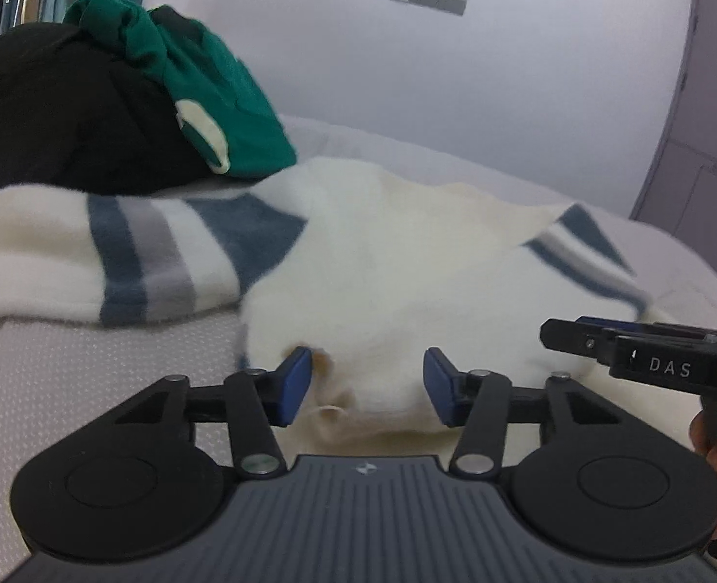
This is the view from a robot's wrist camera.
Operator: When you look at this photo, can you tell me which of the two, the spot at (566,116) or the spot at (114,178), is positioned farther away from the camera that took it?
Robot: The spot at (566,116)
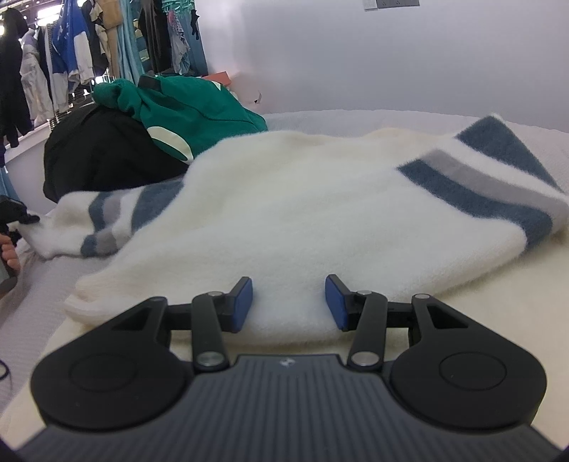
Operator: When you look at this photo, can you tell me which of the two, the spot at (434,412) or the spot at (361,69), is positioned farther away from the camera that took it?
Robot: The spot at (361,69)
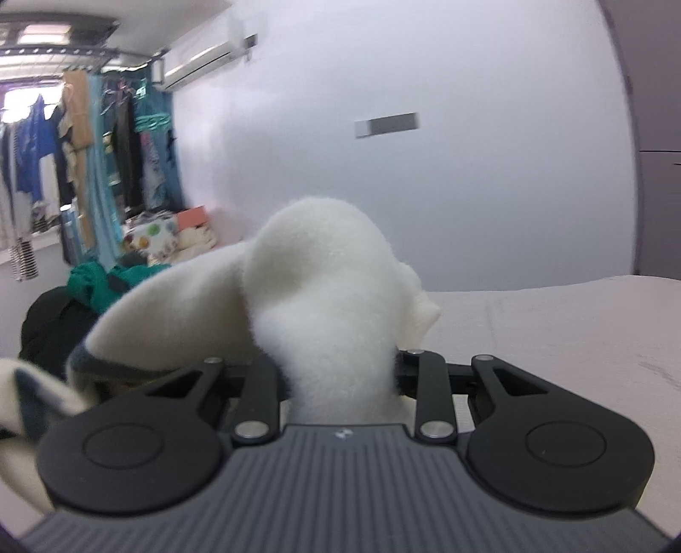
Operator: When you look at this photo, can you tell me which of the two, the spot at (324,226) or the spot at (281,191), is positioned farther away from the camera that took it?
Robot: The spot at (281,191)
